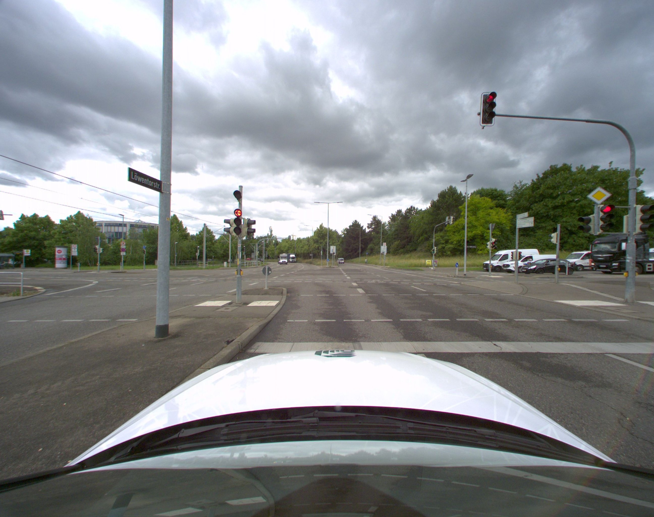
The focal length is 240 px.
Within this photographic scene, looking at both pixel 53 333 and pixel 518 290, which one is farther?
pixel 518 290

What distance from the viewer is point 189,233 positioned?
63039 mm

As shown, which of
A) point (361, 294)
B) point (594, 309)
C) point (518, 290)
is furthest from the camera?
point (518, 290)

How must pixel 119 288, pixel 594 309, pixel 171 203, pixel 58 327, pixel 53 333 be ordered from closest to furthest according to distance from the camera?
pixel 171 203
pixel 53 333
pixel 58 327
pixel 594 309
pixel 119 288

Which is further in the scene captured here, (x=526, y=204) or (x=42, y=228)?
(x=42, y=228)

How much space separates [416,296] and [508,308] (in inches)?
117

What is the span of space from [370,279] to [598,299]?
11002mm

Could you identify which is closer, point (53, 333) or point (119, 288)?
point (53, 333)

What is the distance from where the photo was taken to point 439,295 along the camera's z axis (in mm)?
9883

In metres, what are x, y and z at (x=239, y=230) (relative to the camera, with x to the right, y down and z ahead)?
(-3.01, -0.84, 7.96)

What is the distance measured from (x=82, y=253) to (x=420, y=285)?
5949 cm

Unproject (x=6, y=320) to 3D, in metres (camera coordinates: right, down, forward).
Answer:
(-8.44, 1.61, 6.34)

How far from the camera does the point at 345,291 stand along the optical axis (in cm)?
1112

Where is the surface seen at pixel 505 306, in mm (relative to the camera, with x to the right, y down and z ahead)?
(5395, 1511, 7594)

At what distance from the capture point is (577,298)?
8747 mm

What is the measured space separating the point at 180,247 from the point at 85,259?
14911 millimetres

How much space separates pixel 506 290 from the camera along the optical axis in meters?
10.9

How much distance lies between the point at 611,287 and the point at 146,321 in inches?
733

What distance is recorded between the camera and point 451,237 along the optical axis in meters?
47.9

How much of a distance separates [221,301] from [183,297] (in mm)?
2586

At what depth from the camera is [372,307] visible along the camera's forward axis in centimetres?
744

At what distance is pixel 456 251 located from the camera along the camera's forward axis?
49249mm

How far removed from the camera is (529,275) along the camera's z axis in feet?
63.6
